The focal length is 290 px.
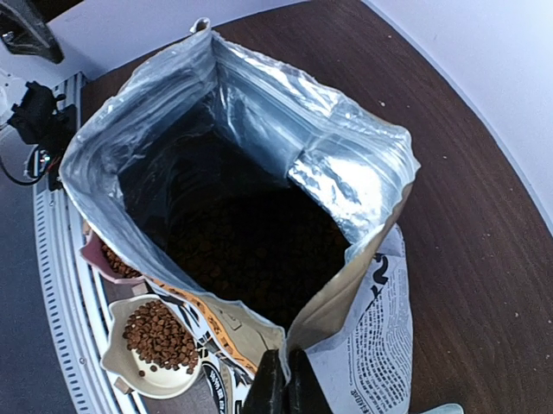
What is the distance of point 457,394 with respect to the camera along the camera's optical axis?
11.56 inches

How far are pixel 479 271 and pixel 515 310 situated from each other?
0.10 metres

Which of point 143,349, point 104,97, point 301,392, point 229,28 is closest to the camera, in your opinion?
point 301,392

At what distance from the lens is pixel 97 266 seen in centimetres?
32.0

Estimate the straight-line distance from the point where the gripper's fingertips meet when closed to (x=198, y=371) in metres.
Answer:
0.26

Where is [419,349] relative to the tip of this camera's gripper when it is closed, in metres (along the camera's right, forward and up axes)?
(0.180, 0.231, -0.136)

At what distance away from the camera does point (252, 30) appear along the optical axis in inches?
21.51

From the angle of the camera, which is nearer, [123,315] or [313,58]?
[123,315]

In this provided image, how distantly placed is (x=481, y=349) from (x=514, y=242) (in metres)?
0.18

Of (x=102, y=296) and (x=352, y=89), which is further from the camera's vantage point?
(x=352, y=89)

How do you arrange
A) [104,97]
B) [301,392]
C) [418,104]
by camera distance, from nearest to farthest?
[301,392] → [418,104] → [104,97]

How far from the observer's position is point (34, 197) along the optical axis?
420mm

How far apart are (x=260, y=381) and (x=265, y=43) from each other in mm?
590

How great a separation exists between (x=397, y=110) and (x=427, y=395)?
17.45 inches

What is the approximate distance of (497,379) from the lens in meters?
0.29

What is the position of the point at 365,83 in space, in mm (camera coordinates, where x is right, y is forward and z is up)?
(151, 480, 218)

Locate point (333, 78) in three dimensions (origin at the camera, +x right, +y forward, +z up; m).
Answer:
(0.093, 0.486, 0.225)

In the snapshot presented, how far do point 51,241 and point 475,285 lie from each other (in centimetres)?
67.3

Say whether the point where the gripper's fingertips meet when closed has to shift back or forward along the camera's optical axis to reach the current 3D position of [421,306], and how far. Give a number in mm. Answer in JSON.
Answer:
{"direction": "forward", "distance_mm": 252}

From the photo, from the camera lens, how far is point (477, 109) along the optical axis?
472 millimetres

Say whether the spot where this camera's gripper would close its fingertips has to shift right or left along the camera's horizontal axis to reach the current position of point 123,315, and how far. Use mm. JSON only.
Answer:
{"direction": "left", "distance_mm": 198}

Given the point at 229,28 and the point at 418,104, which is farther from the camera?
the point at 229,28

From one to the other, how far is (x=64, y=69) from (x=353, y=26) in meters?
0.68

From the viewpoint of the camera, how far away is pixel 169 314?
319 millimetres

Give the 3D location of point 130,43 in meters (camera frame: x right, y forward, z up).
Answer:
(-0.340, 0.533, 0.365)

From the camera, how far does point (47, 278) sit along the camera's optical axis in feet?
1.20

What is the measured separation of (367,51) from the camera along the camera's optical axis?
1.686 ft
